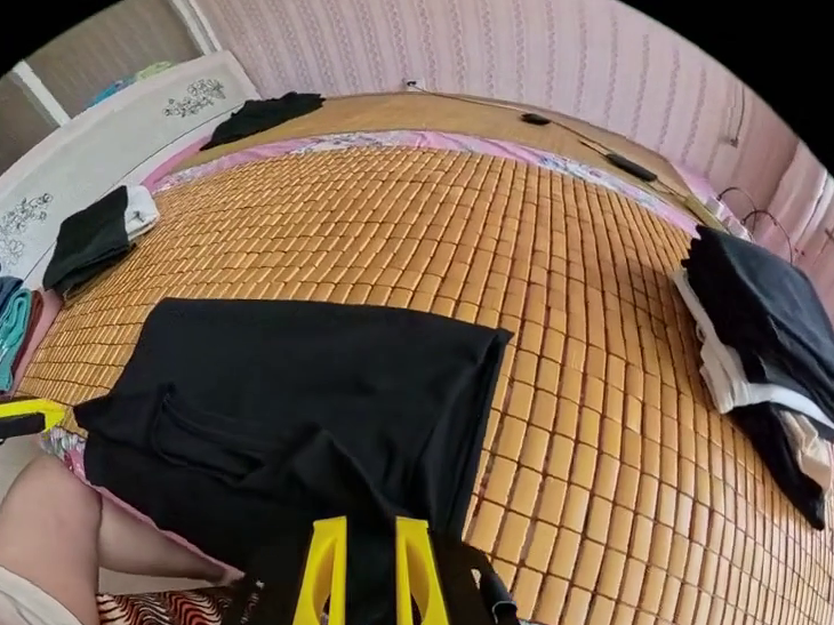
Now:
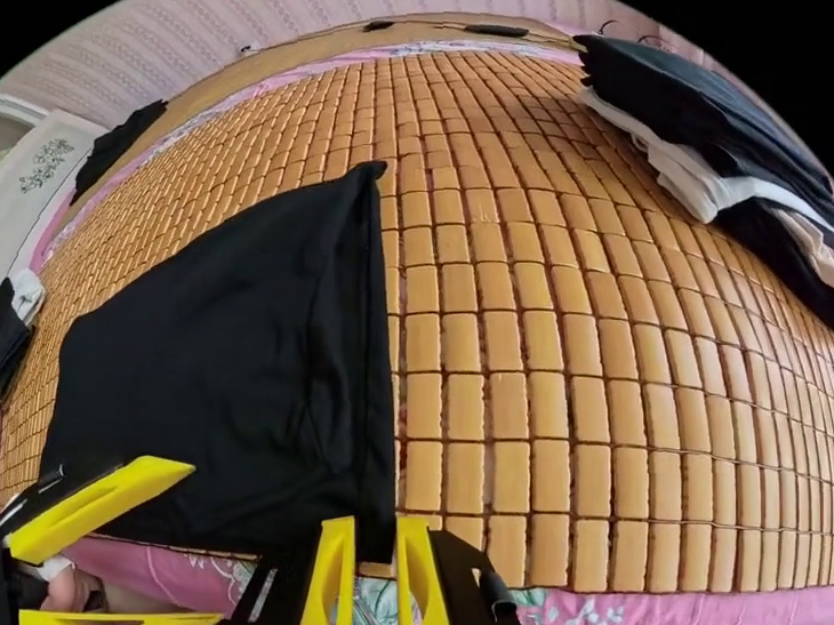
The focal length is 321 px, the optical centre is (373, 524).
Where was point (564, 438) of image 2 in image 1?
[579, 532]
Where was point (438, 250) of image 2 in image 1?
[538, 377]
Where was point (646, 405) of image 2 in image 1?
[633, 527]
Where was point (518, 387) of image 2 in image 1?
[560, 491]
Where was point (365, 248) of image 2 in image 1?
[496, 355]
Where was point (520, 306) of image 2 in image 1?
[577, 438]
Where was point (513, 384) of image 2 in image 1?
[558, 488]
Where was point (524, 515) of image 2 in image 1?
[542, 573]
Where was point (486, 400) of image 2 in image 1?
[539, 492]
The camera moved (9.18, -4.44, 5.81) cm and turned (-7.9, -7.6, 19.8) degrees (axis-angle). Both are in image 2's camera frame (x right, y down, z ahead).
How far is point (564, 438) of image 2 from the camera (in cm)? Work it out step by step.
Match in image 1: (579, 532)
Lens distortion: too large to triangulate
Estimated depth ~ 17.2 cm
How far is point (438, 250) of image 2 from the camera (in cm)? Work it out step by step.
Match in image 1: (538, 377)
Lens distortion: too large to triangulate
Estimated depth ~ 18.5 cm
